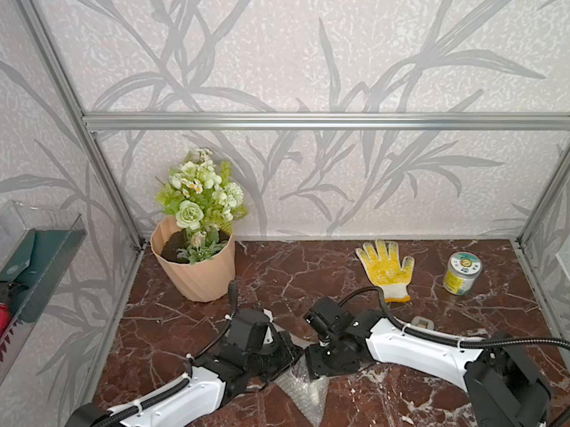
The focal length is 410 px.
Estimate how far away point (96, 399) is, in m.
0.919
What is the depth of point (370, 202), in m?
1.176
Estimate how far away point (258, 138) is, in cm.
101.5
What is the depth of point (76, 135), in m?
0.961
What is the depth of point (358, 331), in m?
0.667
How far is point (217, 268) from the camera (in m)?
0.971
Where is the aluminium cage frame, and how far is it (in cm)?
(95, 124), 94.9 cm
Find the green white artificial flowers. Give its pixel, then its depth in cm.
(200, 192), 91.7 cm
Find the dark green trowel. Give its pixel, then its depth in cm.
(36, 263), 73.6 cm
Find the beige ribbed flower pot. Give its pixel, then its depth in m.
(209, 281), 0.983 m
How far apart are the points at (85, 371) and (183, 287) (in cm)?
32.1
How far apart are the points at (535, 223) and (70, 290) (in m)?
1.260
